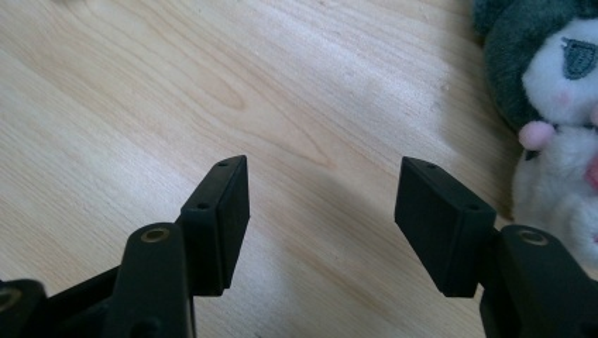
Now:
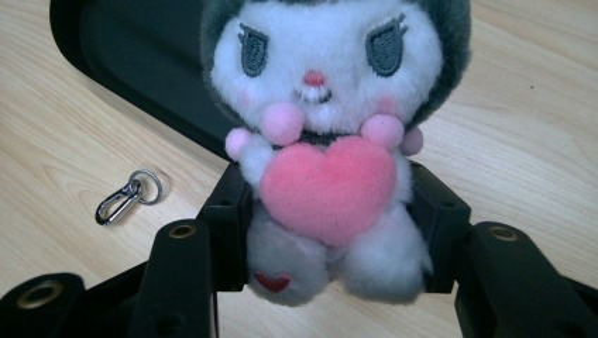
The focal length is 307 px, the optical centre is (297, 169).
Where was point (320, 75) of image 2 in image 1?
out of view
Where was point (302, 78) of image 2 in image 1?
moved
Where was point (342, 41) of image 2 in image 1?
out of view
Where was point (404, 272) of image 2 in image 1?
moved
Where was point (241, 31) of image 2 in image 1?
moved
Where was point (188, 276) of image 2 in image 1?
on the gripper
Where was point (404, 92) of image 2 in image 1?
out of view
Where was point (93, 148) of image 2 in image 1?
out of view
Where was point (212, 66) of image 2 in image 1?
moved
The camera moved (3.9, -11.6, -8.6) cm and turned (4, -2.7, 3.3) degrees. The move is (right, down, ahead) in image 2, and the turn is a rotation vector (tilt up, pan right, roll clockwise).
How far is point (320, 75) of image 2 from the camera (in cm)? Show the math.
Same point in image 1: out of view, so can't triangulate
Depth by eye ≈ 7.0 cm
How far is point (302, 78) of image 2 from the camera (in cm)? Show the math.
Same point in image 1: it moved, so can't triangulate
Depth by eye ≈ 7.1 cm
